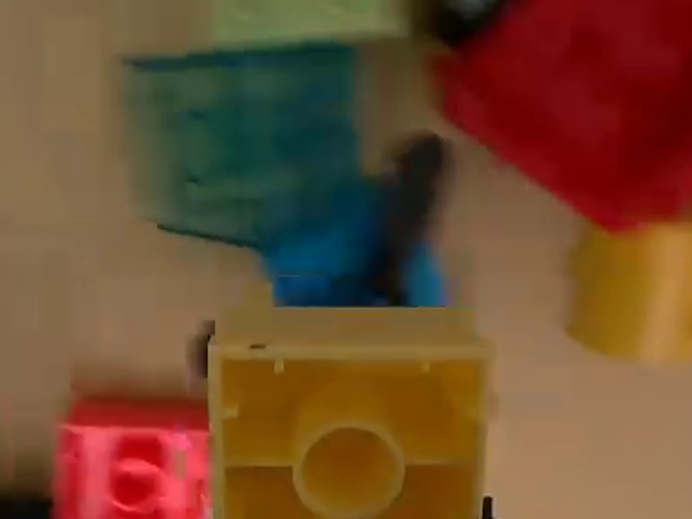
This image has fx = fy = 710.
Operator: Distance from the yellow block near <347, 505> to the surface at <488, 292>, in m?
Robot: 0.090m
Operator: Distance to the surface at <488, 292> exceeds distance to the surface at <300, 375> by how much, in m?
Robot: 0.082m
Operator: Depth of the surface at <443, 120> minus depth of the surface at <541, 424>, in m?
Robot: -0.025m
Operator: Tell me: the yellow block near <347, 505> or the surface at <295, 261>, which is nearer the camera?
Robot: the yellow block near <347, 505>
